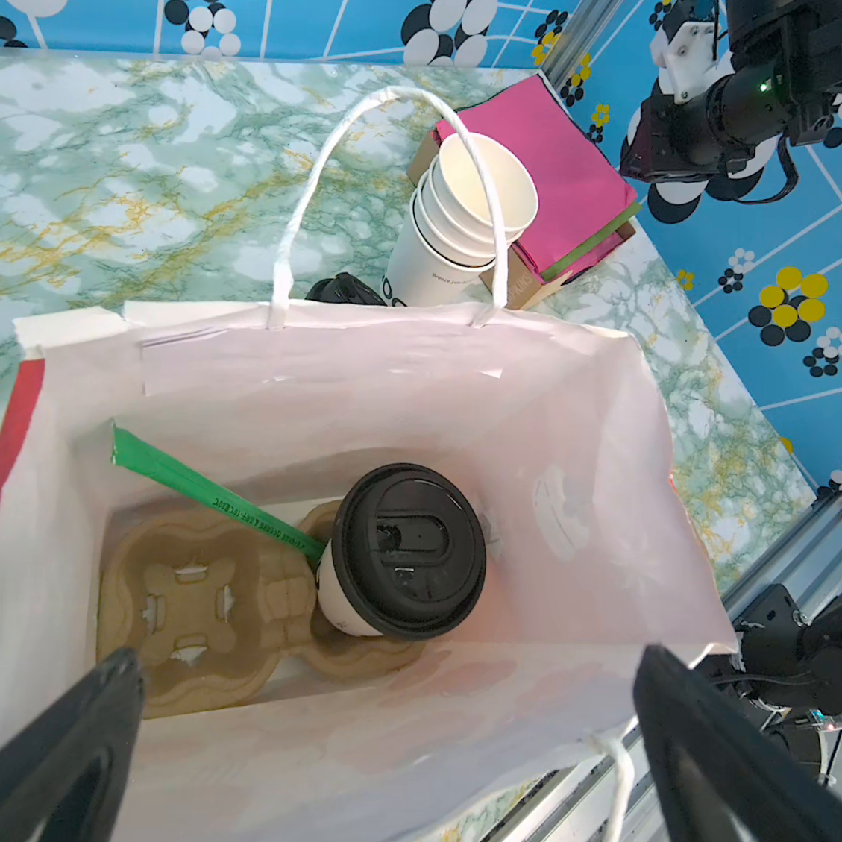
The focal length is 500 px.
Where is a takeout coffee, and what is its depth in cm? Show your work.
Position in the image: (401, 549)
Opposite edges: (328, 541), (486, 562)
Size in pixels = sqrt((486 - 328)**2 + (562 - 541)**2) = 159 px
Physical size ~ 8.7 cm
Depth = focal length * physical size / size in pixels = 500 * 8.7 / 159 = 27.4 cm
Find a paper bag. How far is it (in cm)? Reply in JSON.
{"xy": [338, 388], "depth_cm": 21.0}
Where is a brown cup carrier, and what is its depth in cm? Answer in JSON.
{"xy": [196, 597], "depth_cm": 33.5}
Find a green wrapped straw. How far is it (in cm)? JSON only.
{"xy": [211, 497], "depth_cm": 23.6}
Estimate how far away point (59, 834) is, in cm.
7.7
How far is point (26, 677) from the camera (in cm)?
12.1
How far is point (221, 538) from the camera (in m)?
0.330
